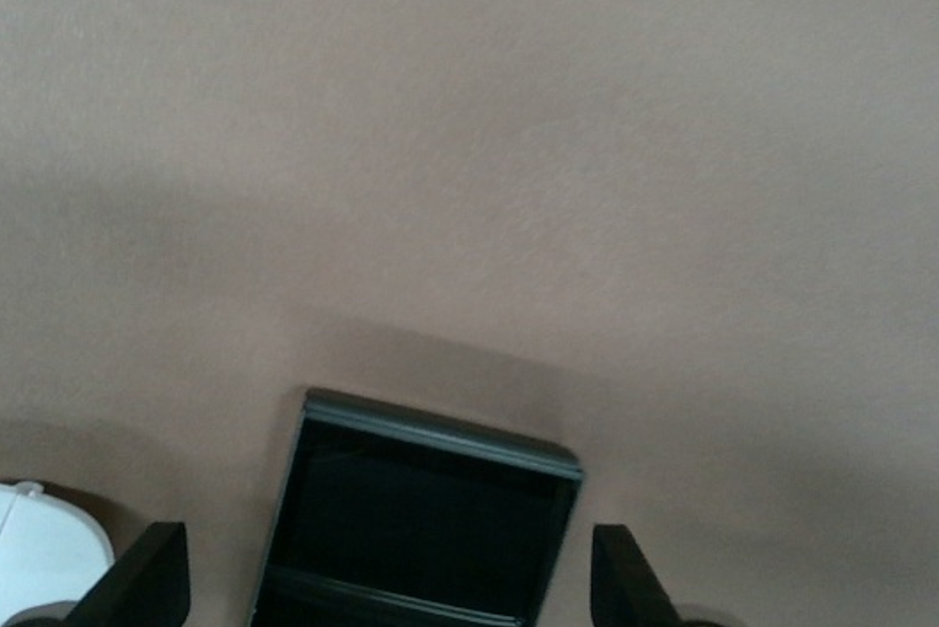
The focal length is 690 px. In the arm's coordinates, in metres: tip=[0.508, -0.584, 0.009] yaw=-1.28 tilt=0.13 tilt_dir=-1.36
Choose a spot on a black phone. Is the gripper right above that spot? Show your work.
Black phone: at (410, 576)
Going straight down, the gripper lands at: (389, 568)
Offset right in the image ~ 0.005 m
Offset up in the image ~ -0.003 m
Image right, in the arm's axes = (cos(yaw), sin(yaw)) = (cos(-1.28), sin(-1.28)) = (0.287, -0.958)
Image up, in the arm's axes = (-sin(yaw), cos(yaw)) = (0.958, 0.287)
Move = offset right * image right + offset up * image up = 0.005 * (0.287, -0.958) + (-0.003) * (0.958, 0.287) = (-0.001, -0.006) m
Goal = tip + move = (0.508, -0.584) + (-0.001, -0.006) = (0.507, -0.590) m
Length of the move = sqrt((-0.001)**2 + (-0.006)**2) = 0.006 m
Lined up (within 0.02 m)? 0.006 < 0.02, so yes
